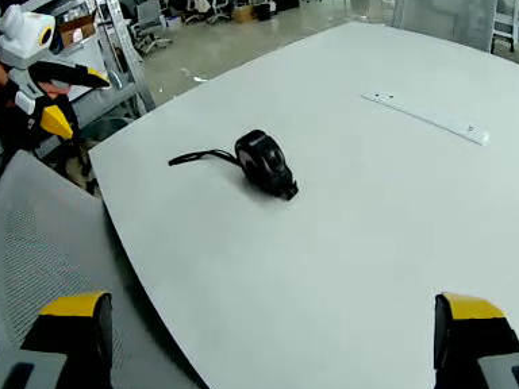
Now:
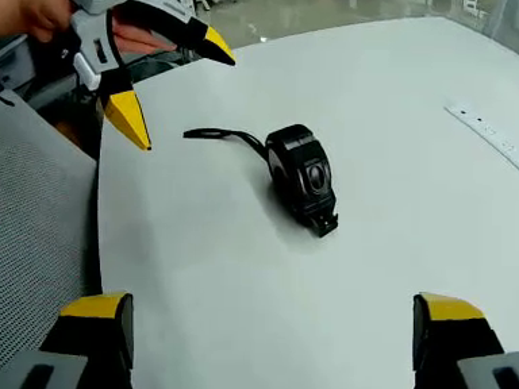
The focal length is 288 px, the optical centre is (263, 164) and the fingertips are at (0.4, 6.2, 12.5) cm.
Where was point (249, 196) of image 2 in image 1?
[230, 189]
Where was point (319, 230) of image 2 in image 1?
[287, 196]
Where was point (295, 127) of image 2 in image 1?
[253, 132]
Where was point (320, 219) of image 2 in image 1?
[285, 188]
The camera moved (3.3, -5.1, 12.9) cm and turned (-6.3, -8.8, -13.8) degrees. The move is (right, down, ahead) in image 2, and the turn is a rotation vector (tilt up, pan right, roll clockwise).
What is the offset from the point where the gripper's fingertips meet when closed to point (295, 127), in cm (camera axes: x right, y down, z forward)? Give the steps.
Same point in image 1: (253, 132)
Lens distortion: small
With the camera's turn undone = (253, 132) rotated by (6.3, 8.8, 13.8) degrees = (309, 103)
Shift in y = 103 - 127 = -24 px
Pixels from centre = 103 - 164 = -61 px
Depth = (focal length × move down - pixels from centre × move ahead) / shift = (288 × (-5.1) - (-61) × 12.9) / (-24) = (-1468.8 - (-786.9)) / (-24) = -681.9 / (-24) = 28.4 cm
Right of the camera = (x - centre x) × depth / focal length = (295 - 263) × 28.4 / 288 = 3.2 cm
Down from the camera = (y - centre y) × depth / focal length = (127 - 164) × 28.4 / 288 = -3.6 cm
From the fingertips = (right, down, depth) - fingertips = (3.2, -3.6, 28.4) - (0.4, 6.2, 12.5) = (2.8, -9.8, 15.9) cm
Between the fingers? no
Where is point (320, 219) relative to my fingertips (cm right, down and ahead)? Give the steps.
Same point in image 1: (285, 188)
Lens distortion: small
With the camera's turn undone = (285, 188) rotated by (6.3, 8.8, 13.8) degrees = (327, 167)
Shift in y = 167 - 219 = -52 px
Pixels from centre = 167 - 164 = 3 px
Depth = (focal length × move down - pixels from centre × move ahead) / shift = (288 × (-5.1) - 3 × 12.9) / (-52) = (-1468.8 - 38.7) / (-52) = -1507.5 / (-52) = 29.0 cm
Right of the camera ≈ 6.0 cm
Down from the camera ≈ 5.7 cm
From the fingertips = (right, down, depth) - fingertips = (6.0, 5.7, 29.0) - (0.4, 6.2, 12.5) = (5.6, -0.5, 16.5) cm
Between the fingers? no
